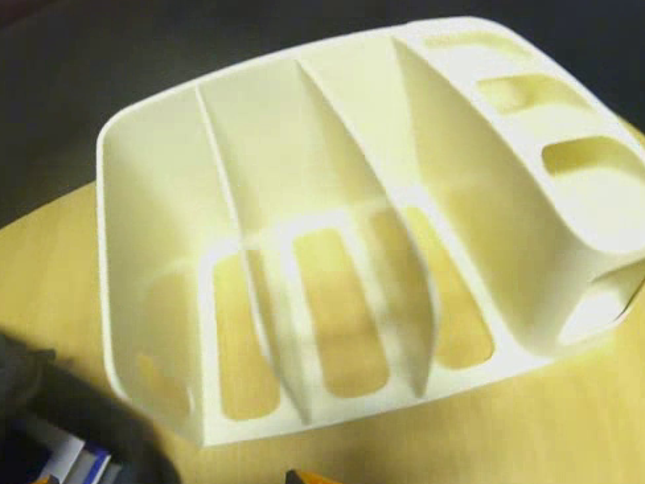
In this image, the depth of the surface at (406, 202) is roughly 39.0 centimetres.
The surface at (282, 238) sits 38.4 centimetres from the camera.
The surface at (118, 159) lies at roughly 28.8 centimetres from the camera.
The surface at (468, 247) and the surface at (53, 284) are 44.8 centimetres apart.
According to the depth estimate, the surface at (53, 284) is 42.5 centimetres from the camera.
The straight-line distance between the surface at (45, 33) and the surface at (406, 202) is 43.0 centimetres.
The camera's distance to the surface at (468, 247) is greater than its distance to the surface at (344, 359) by 5.1 centimetres.
